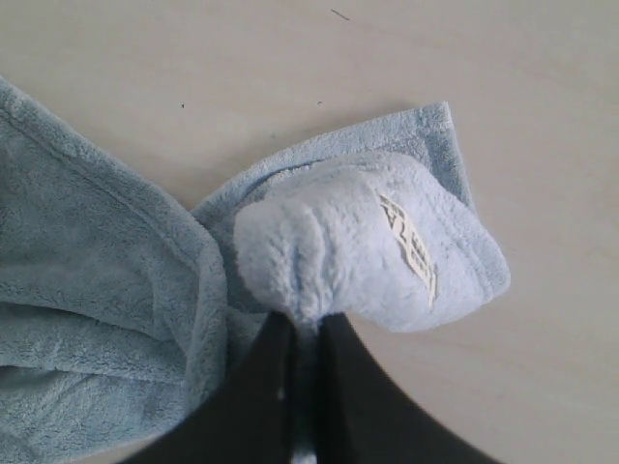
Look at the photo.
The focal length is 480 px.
Query: Distance of pixel 514,131 relative to pixel 473,423? Use m.
Result: 0.205 m
Query: Distance of pixel 84,246 relative to pixel 526,254? Use m.
Result: 0.307 m
Query: Distance of pixel 374,399 relative to pixel 532,347? Use m.
Result: 0.277 m
